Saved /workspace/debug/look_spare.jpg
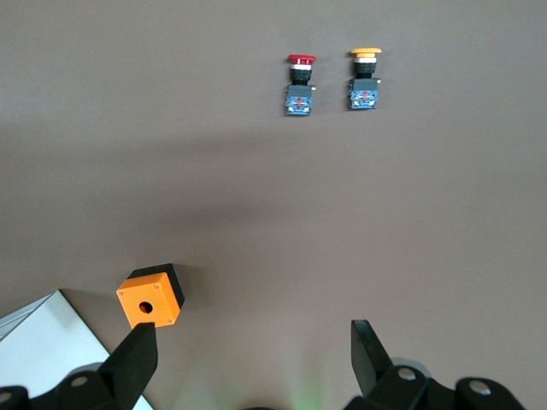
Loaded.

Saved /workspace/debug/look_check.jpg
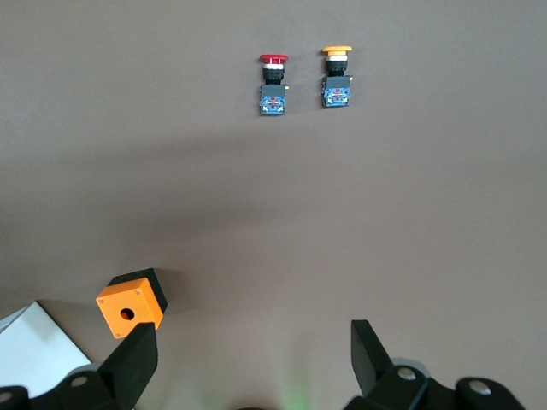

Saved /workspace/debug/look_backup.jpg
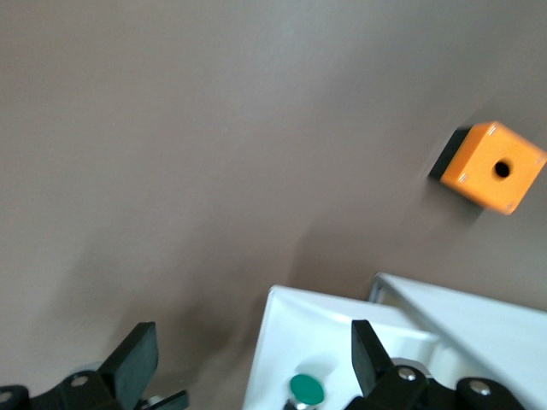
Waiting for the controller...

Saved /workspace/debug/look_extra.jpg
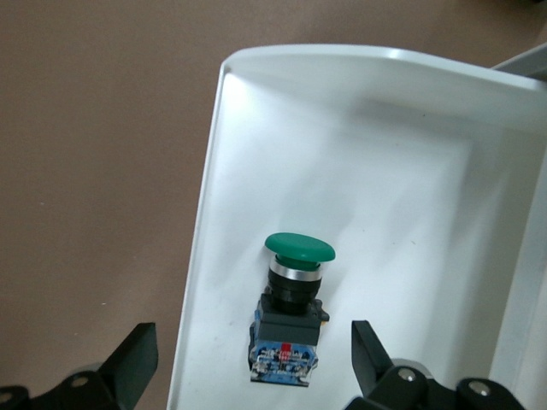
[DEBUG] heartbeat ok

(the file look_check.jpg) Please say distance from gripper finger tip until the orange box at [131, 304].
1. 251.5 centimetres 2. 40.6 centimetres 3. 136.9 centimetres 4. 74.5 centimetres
2
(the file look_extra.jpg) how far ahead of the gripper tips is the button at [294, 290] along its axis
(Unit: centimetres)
1.2 centimetres
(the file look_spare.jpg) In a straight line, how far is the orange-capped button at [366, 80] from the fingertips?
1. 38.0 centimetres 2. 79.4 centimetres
1
